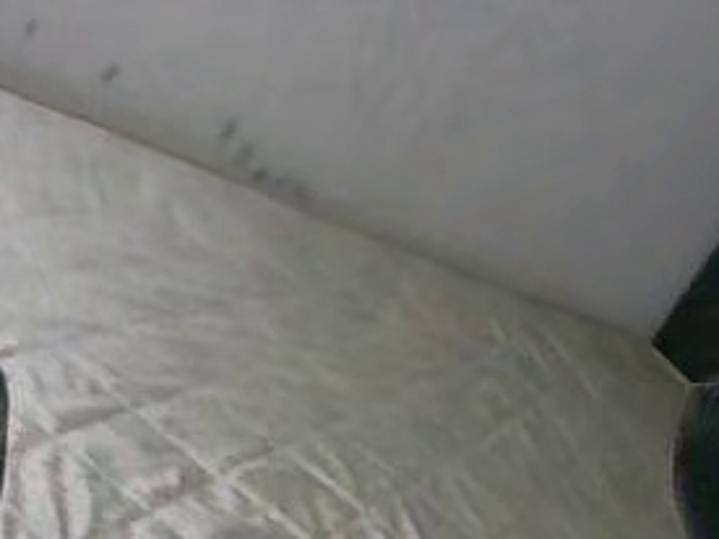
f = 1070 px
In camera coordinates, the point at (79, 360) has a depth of 32 inches.
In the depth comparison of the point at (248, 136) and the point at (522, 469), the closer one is the point at (522, 469).
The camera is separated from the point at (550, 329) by 62 inches.
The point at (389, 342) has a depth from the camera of 47 inches.
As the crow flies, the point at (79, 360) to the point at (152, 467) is 5 inches.
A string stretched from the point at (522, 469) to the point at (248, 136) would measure 24 inches.
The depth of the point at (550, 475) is 44 inches.
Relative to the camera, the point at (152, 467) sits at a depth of 30 inches.
